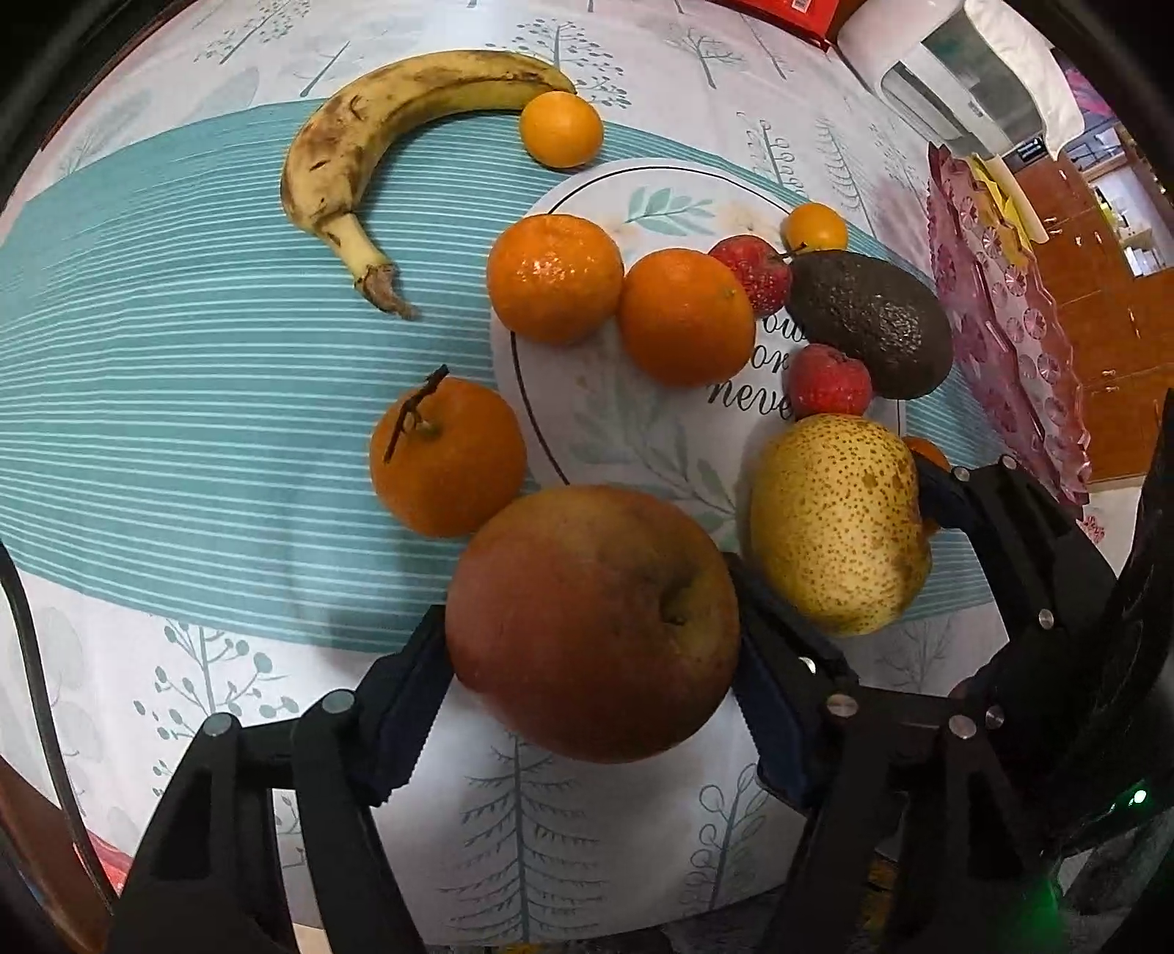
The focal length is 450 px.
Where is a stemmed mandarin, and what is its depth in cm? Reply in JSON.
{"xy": [448, 456], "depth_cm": 9.5}
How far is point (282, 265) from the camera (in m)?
0.115
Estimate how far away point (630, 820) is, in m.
0.130
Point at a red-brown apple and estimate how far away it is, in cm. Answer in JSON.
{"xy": [588, 624], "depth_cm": 7.5}
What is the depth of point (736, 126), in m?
0.185
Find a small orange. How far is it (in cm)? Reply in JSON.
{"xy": [562, 129], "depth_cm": 12.5}
